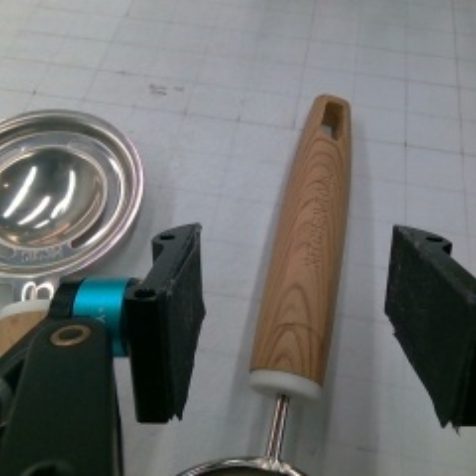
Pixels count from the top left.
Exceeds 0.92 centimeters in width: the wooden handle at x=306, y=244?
Yep.

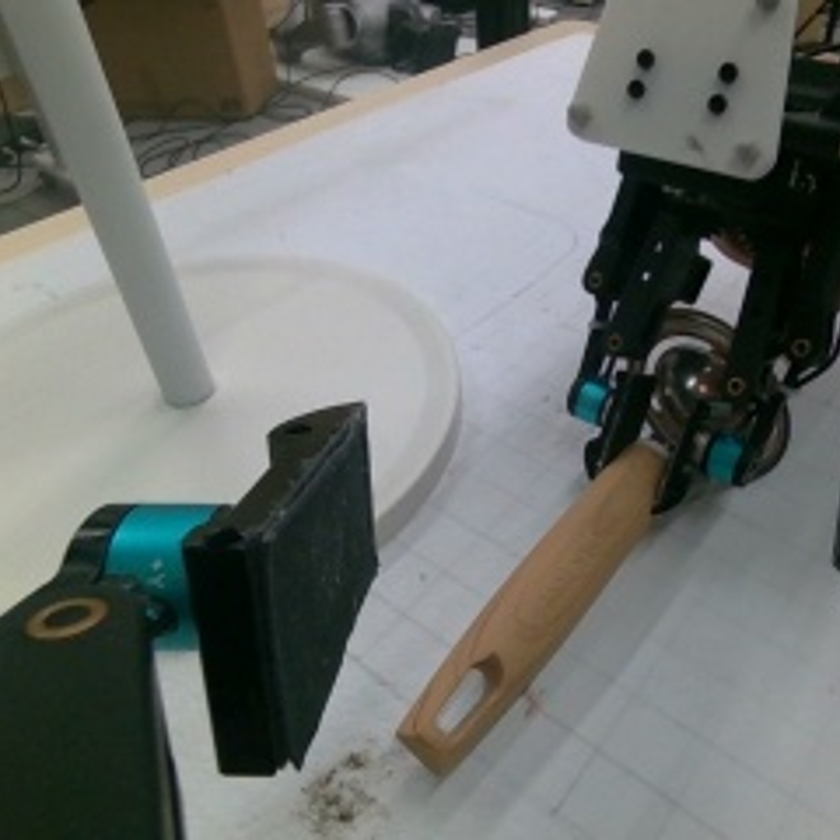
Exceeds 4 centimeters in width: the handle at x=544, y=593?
Nope.

